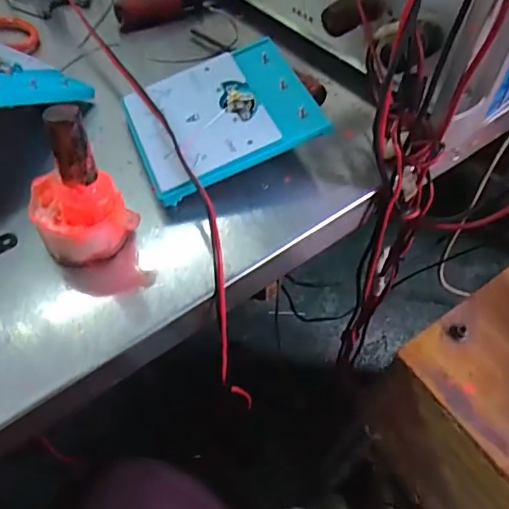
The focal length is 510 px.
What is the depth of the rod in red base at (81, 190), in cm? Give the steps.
Opposite edges: (43, 112), (120, 250)
Actual size: about 8.1 cm
Size in pixels = sqrt((120 - 43)^2 + (250 - 112)^2) = 158 px
Distance = focal length * actual size / size in pixels = 510 * 8.1 / 158 = 26.1 cm
